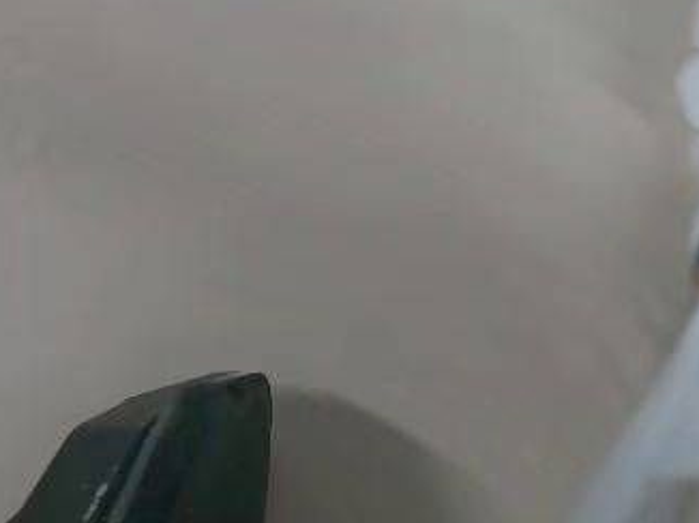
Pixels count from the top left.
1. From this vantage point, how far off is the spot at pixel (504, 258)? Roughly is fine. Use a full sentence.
The camera sees the spot at pixel (504, 258) at a depth of 12 centimeters.
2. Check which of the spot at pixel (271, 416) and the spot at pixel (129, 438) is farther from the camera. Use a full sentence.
Depth comparison of the spot at pixel (271, 416) and the spot at pixel (129, 438): the farther is the spot at pixel (271, 416).
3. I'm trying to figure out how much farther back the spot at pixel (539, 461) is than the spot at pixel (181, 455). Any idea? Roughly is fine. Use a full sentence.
Relative to the spot at pixel (181, 455), the spot at pixel (539, 461) is further back by 3 centimeters.
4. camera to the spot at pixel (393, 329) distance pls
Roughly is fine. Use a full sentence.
The camera depth at the spot at pixel (393, 329) is 11 centimeters.
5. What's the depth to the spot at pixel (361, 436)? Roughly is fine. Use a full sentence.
From the lens, the spot at pixel (361, 436) is about 10 centimeters away.
